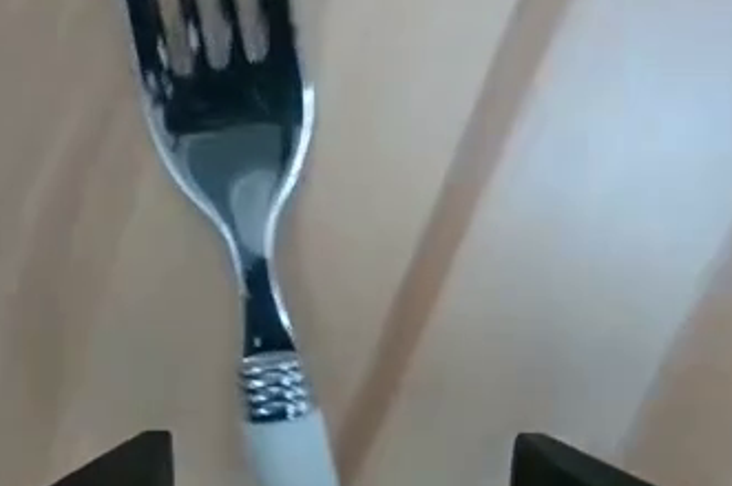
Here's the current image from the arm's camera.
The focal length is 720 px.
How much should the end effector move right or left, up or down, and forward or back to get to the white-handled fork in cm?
1.7 cm left / 5.1 cm up / 1.4 cm forward
